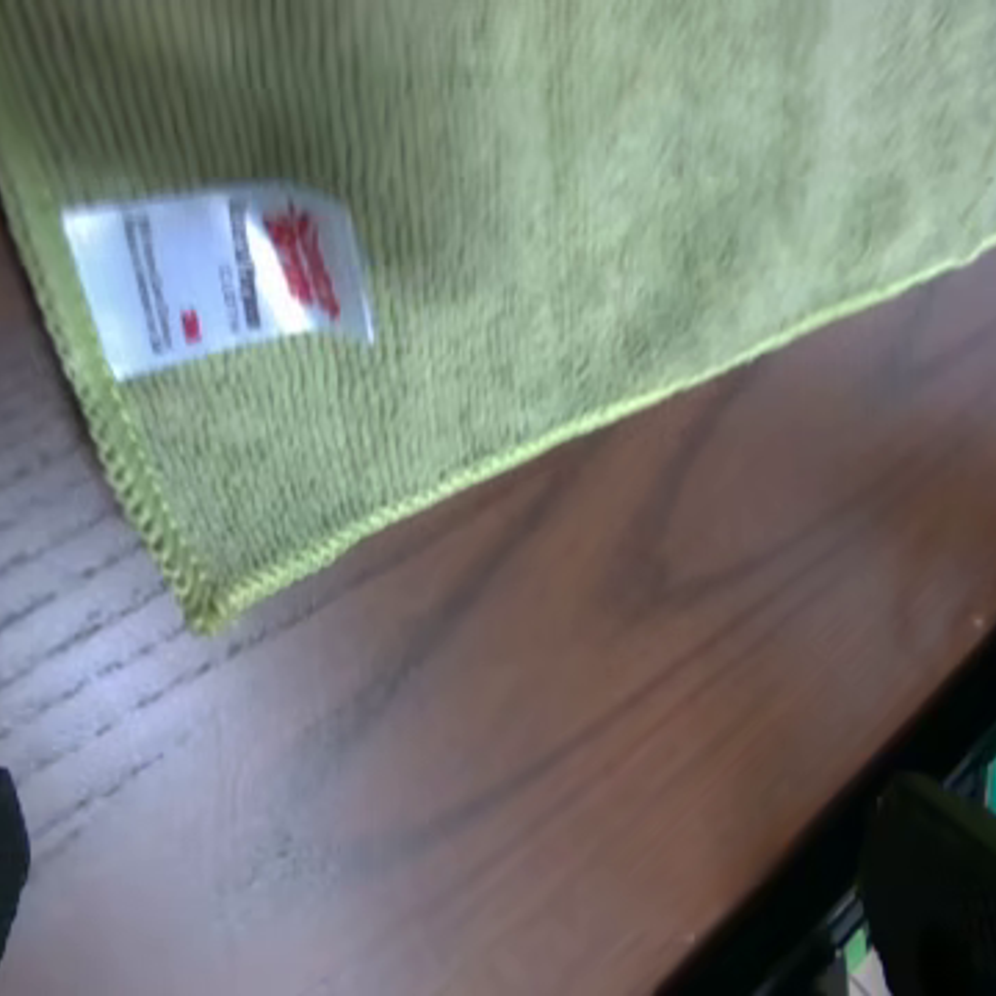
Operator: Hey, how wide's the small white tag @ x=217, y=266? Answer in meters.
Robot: 0.021 meters
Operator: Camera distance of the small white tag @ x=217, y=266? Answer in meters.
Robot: 0.123 meters
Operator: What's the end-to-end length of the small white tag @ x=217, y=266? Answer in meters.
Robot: 0.039 meters
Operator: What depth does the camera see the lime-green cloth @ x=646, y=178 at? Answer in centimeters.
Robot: 16.2 centimeters
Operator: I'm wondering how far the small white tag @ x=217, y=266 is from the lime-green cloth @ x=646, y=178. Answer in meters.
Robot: 0.082 meters
